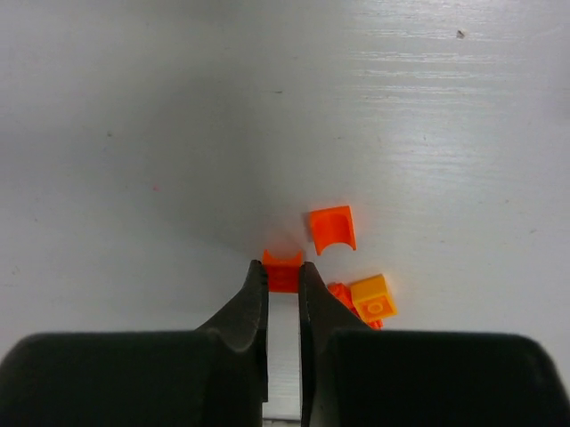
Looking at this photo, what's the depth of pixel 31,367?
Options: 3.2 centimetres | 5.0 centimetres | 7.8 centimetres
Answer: 3.2 centimetres
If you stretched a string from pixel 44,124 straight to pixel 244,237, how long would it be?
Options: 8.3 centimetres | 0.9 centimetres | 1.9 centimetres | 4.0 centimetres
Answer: 8.3 centimetres
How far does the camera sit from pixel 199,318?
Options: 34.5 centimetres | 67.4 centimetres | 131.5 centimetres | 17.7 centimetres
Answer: 17.7 centimetres
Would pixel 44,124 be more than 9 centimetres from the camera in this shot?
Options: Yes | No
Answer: Yes
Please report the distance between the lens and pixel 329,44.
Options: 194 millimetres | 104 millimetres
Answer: 104 millimetres
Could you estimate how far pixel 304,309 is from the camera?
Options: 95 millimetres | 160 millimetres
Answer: 95 millimetres
